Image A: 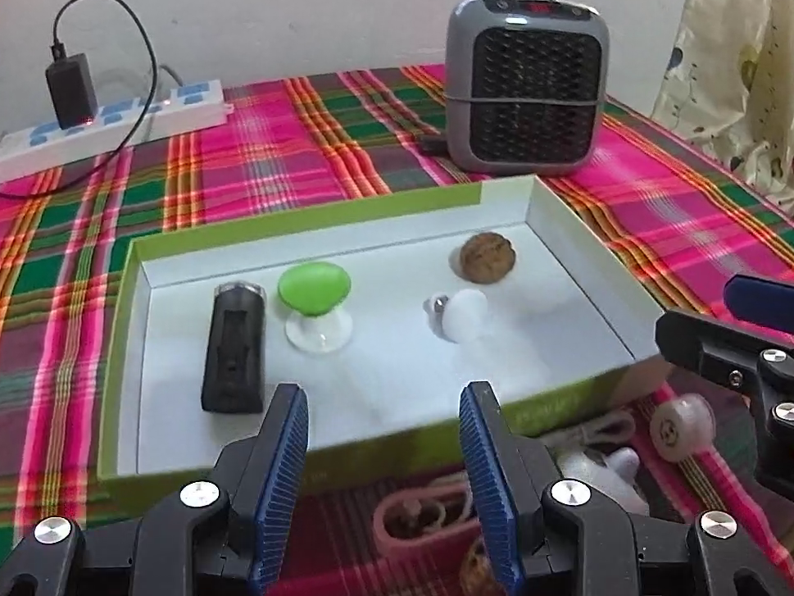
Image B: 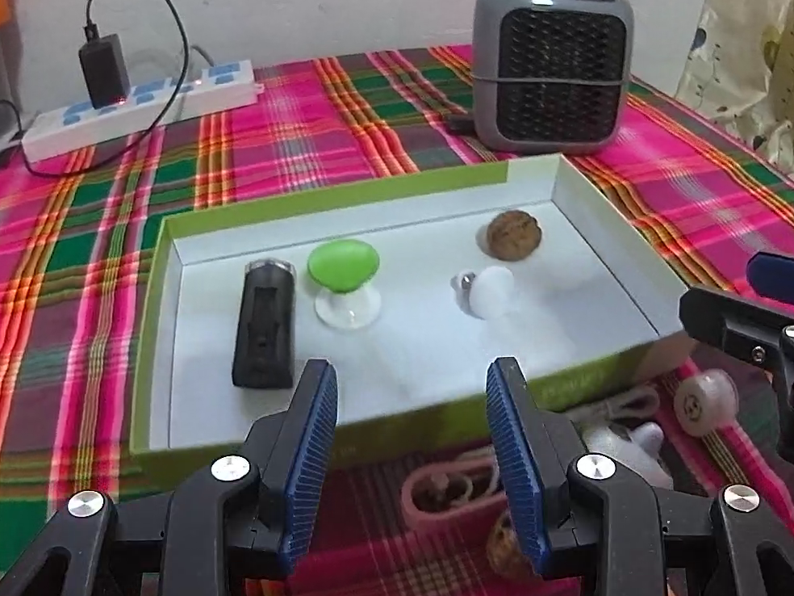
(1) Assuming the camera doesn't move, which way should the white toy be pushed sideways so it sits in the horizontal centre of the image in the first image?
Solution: Left.
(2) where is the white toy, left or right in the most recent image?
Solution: Right.
